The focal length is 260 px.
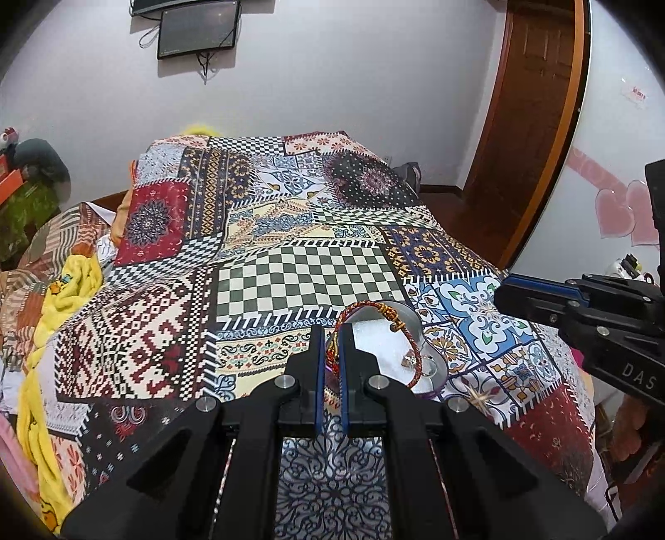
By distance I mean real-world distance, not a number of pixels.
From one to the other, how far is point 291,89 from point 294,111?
0.450 feet

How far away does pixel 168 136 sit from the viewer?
102.7 centimetres

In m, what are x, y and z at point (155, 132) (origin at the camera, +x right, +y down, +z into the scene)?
(-0.946, -0.720, 0.973)

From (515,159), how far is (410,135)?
0.829m

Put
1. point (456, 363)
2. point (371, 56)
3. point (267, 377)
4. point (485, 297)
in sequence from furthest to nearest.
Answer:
point (371, 56), point (485, 297), point (456, 363), point (267, 377)

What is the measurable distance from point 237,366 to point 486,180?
7.119 ft

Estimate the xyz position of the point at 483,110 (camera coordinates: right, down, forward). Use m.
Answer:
(1.239, -1.295, 1.535)

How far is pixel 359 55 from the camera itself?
42.78 inches

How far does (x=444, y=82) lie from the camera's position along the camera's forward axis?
1.336m

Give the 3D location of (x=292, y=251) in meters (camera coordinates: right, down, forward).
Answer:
(-0.048, -0.020, 0.300)

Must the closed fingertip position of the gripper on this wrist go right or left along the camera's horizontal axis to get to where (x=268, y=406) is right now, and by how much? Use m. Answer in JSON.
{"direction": "left", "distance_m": 0.019}

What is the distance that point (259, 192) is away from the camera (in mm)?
510

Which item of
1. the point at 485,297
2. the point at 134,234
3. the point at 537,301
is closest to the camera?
the point at 537,301

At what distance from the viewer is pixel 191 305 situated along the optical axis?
0.757ft

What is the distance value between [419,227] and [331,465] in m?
0.382

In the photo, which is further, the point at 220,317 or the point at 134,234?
the point at 134,234

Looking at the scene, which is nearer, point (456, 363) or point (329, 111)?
point (456, 363)

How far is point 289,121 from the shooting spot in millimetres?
1264

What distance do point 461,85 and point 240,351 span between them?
2.133 metres

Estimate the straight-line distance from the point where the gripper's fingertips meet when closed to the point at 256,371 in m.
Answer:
0.102

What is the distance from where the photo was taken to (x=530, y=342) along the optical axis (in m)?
0.237

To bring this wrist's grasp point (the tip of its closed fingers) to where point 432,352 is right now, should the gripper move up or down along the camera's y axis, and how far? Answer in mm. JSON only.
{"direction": "down", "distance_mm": 35}

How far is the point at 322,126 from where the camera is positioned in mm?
1359

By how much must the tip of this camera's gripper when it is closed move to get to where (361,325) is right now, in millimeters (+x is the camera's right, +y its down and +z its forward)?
(25, 15, 85)

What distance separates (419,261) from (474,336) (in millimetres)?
134

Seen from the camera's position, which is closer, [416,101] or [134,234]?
[134,234]

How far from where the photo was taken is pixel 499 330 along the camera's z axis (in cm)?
25.0
